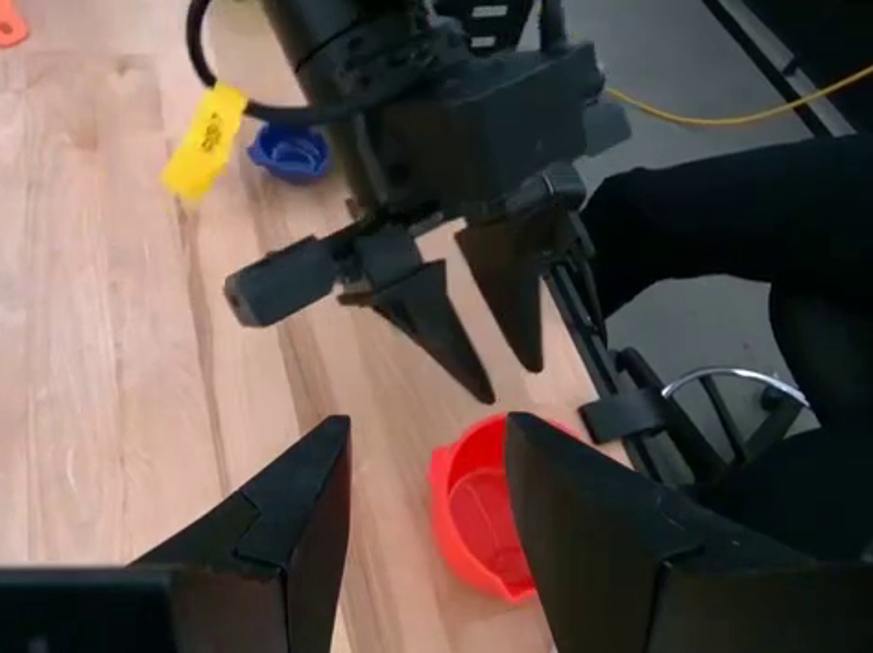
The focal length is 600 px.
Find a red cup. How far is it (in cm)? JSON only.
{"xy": [477, 495], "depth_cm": 32.4}
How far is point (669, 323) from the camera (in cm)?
146.7
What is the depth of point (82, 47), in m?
0.463
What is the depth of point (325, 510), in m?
0.075
